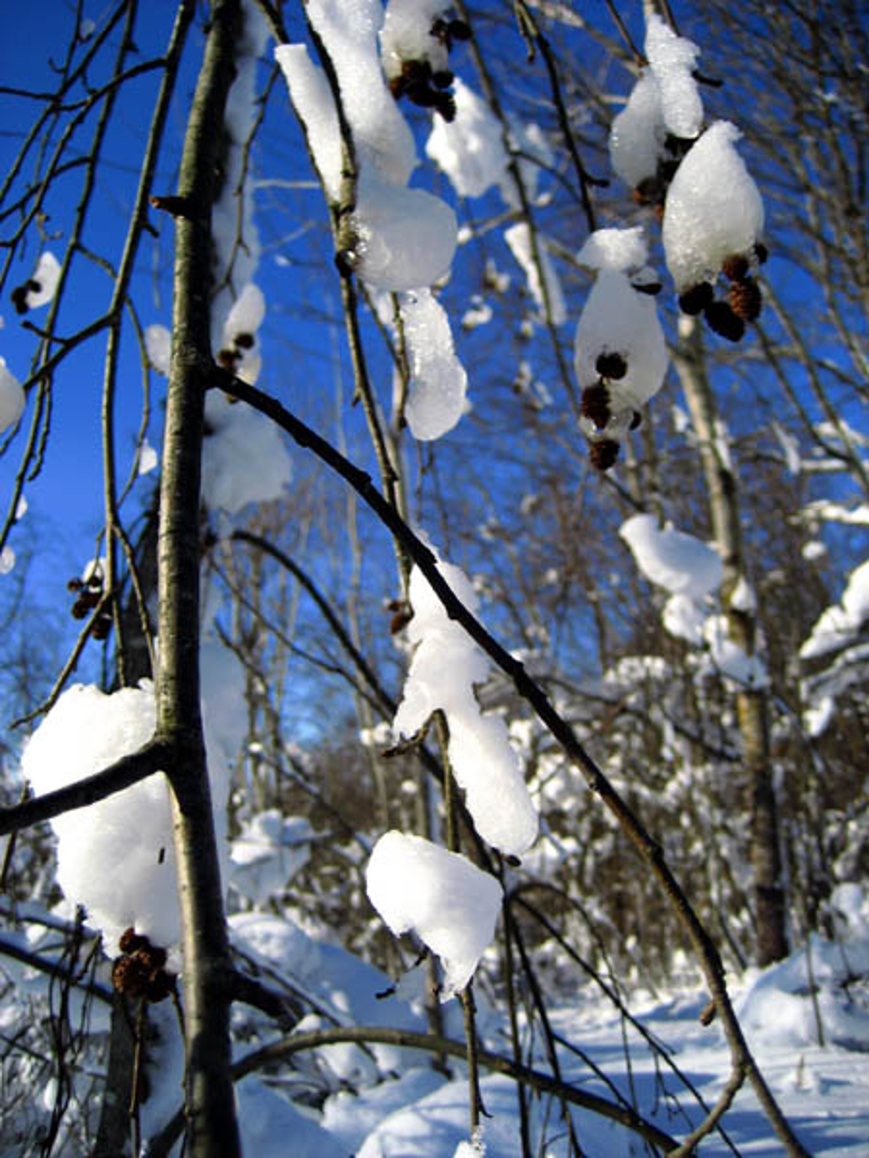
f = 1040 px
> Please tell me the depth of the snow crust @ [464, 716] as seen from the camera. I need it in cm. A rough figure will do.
41 centimetres
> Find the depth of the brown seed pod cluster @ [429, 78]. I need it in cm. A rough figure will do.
47 centimetres
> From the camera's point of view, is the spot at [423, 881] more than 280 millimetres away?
yes
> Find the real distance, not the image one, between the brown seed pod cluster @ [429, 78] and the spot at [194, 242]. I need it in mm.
133 millimetres
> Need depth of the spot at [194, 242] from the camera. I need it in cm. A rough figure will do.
45 centimetres
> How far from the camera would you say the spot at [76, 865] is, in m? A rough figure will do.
0.38 metres
